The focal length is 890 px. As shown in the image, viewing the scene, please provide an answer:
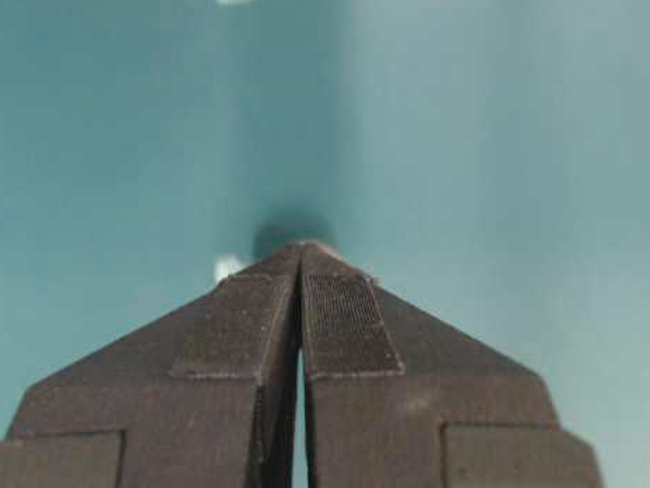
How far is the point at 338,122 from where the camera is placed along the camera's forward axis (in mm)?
233

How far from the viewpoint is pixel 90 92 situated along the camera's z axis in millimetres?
224

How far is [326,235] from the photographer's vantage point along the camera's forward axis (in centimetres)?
23.4

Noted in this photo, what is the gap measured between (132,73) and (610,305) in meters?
0.140

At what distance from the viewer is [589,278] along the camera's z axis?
0.778ft

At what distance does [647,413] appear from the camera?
9.60 inches

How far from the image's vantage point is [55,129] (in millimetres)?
225

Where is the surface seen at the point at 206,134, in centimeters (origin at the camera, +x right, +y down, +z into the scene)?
(-3.1, -2.8, 23.1)

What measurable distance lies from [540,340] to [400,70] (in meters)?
0.081

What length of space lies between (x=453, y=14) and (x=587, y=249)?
7.1 cm

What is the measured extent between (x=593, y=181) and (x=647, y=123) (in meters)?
0.021

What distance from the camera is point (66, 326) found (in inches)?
9.13

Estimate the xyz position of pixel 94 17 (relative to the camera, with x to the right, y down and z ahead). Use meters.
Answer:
(-0.057, -0.056, 0.219)

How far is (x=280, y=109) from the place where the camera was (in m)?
0.232

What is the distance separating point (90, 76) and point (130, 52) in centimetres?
1.2

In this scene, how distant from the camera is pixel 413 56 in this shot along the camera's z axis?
0.759 ft

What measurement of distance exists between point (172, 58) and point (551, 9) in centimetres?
9.9

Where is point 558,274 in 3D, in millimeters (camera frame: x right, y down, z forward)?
(62, 8, 236)
